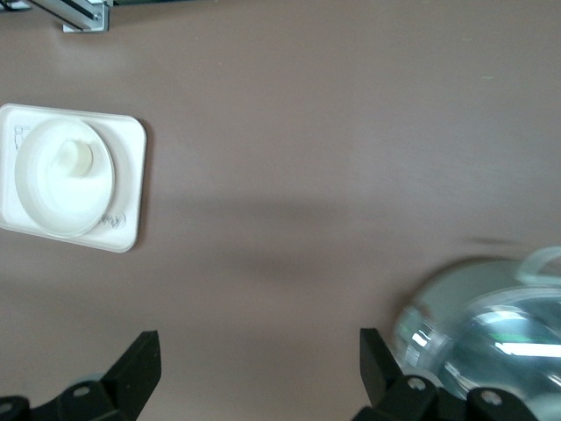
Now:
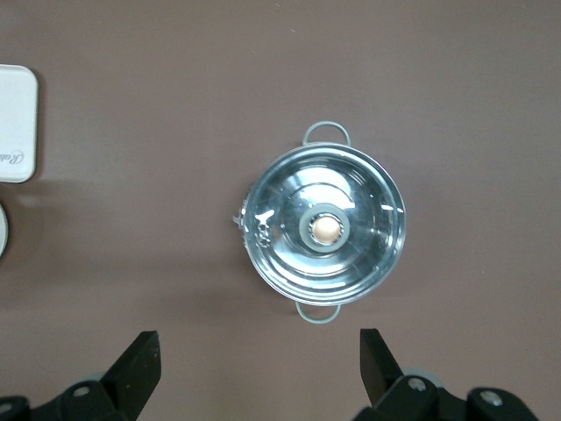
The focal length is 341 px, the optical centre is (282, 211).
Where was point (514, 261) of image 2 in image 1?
out of view
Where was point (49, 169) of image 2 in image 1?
[152, 238]
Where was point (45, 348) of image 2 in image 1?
out of view
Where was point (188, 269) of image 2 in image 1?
[306, 383]
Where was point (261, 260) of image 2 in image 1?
out of view
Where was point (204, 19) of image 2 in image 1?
[357, 60]
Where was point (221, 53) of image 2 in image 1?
[377, 108]
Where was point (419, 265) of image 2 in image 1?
out of view
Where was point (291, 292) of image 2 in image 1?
out of view
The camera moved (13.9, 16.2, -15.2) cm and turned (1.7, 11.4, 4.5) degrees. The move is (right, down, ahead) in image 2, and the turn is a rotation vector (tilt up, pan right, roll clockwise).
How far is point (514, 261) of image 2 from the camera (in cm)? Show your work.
In image 1: out of view, so can't triangulate
Depth by eye ≈ 62.3 cm
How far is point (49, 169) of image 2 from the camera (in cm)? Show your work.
In image 1: (152, 238)
Lens distortion: small
Corrected for the turn = (152, 238) rotated by (-1.7, -11.4, -4.5) degrees = (69, 266)
Shift in y = 266 − 169 = 97 px
Pixels from centre = 266 − 211 = 55 px
Depth = (focal length × move down − pixels from centre × move ahead) ÷ shift = (341 × 16.2 − 55 × (-15.2)) ÷ 97 = (5524.2 − (-836)) ÷ 97 = 6360.2 ÷ 97 = 65.6 cm
